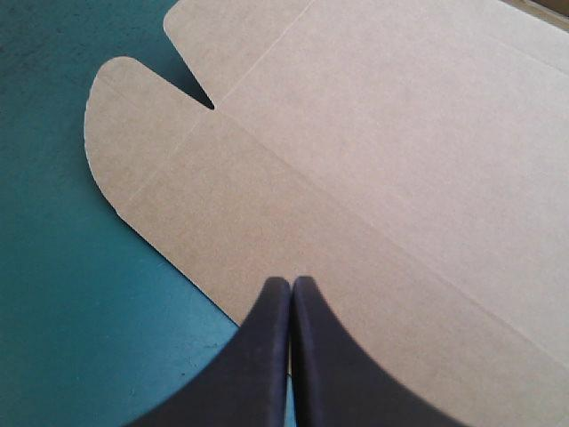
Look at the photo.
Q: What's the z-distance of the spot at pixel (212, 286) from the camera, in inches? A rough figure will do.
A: Somewhere near 11 inches.
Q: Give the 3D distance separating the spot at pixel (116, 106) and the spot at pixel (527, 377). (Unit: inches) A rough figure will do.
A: It's about 14 inches.
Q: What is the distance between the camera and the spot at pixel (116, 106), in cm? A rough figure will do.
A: It's roughly 36 centimeters from the lens.
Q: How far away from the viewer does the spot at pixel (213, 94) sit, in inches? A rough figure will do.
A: Somewhere near 14 inches.
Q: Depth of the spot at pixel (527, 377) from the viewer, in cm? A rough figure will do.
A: The depth is 25 centimeters.
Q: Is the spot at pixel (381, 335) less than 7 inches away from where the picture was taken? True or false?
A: false
